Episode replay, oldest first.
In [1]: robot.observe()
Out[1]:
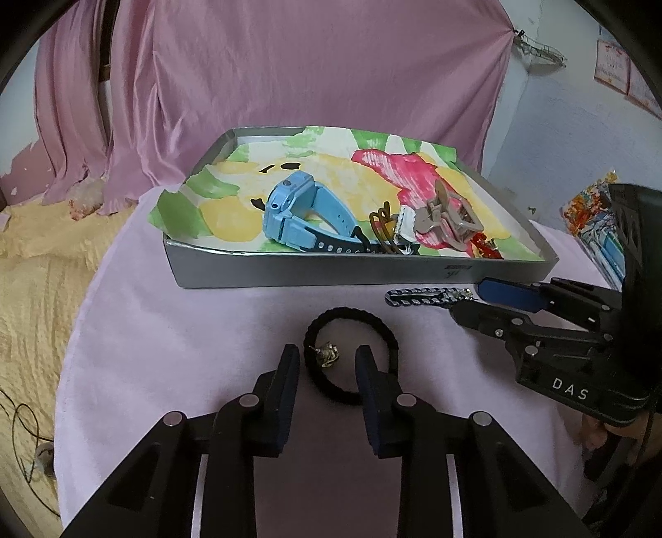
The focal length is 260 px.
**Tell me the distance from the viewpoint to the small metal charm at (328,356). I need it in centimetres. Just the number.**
12.7

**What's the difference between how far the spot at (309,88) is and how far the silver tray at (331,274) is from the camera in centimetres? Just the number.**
52.3

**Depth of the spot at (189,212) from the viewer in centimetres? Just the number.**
15.3

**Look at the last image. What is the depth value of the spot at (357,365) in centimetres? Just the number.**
10.6

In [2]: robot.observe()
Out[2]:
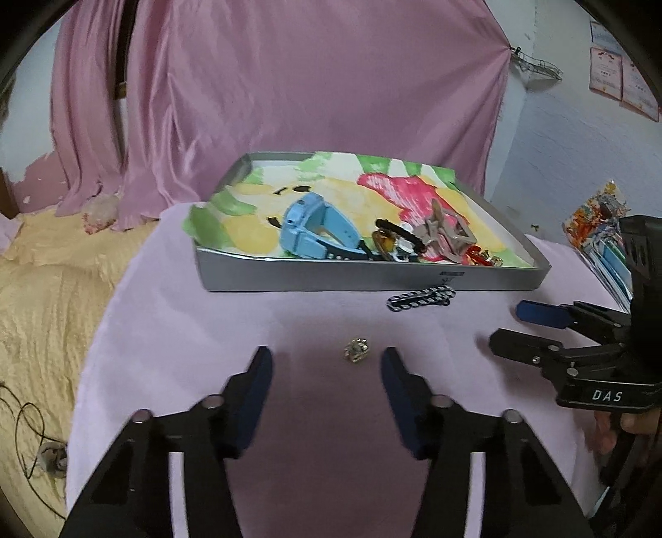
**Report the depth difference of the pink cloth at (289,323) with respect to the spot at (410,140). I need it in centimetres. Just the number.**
-70.2

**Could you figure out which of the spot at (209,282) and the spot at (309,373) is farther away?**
spot at (209,282)

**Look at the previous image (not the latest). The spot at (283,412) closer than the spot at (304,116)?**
Yes

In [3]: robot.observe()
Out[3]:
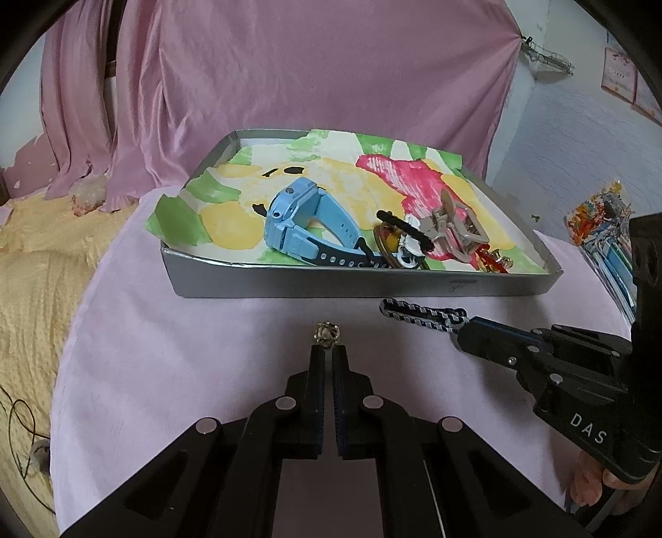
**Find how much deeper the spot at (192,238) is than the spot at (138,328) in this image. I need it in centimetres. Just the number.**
2.7

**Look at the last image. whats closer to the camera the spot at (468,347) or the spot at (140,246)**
spot at (468,347)

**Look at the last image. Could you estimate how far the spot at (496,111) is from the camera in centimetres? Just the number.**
74.3

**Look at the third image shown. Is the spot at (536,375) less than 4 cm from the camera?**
No

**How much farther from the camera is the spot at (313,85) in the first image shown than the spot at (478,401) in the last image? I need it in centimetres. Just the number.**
53.9

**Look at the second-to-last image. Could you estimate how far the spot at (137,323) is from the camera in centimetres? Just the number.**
13.9

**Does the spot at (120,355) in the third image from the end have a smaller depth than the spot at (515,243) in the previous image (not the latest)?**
Yes

